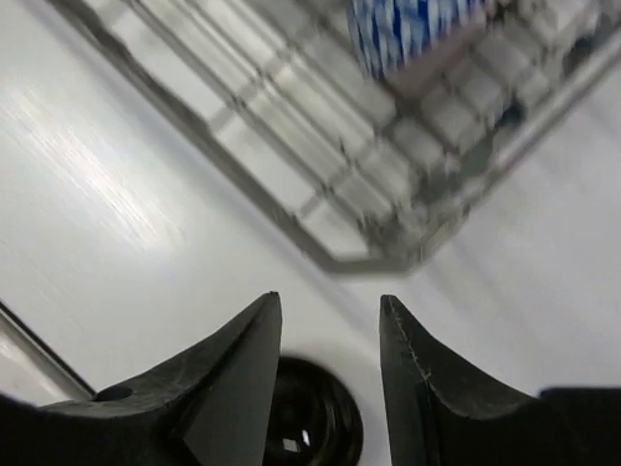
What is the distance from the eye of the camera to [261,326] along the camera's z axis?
0.123 metres

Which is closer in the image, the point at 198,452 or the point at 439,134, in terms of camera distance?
the point at 198,452

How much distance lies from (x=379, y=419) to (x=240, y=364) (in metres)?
0.312

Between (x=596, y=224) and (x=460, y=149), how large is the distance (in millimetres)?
130

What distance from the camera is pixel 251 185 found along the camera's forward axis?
1.252 ft

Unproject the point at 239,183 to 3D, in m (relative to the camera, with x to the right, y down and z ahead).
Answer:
(-0.055, -0.038, 0.382)

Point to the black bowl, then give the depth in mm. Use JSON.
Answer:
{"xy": [311, 433], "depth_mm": 344}

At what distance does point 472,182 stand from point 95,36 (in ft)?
1.009

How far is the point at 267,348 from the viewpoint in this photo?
13.1 centimetres

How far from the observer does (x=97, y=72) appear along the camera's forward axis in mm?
387

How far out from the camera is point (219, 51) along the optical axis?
1.238 ft

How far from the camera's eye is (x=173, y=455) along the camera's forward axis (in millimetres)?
63

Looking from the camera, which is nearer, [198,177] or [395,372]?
[395,372]

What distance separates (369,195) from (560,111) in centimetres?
16.5

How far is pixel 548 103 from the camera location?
1.213 feet

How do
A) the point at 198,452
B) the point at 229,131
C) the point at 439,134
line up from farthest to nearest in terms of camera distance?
the point at 229,131
the point at 439,134
the point at 198,452

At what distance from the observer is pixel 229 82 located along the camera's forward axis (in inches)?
14.96

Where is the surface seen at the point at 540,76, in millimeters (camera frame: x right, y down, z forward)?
(173, -118, 355)
